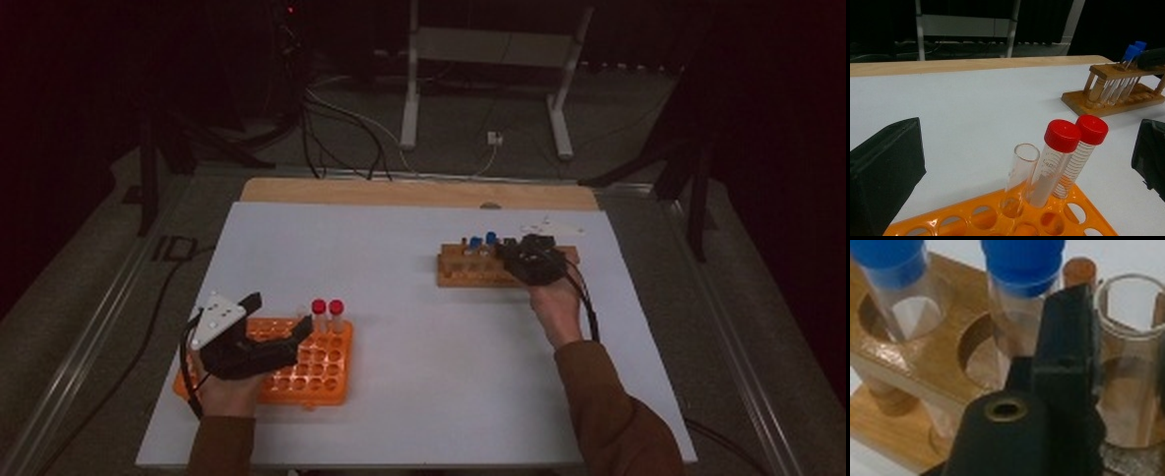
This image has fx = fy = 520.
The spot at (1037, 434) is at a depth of 6.5 cm.
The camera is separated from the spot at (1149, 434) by 8.8 cm.
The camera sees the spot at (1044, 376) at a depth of 7.2 cm.
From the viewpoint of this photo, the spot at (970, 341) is 12.6 cm away.
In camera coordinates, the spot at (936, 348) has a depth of 12.2 cm.
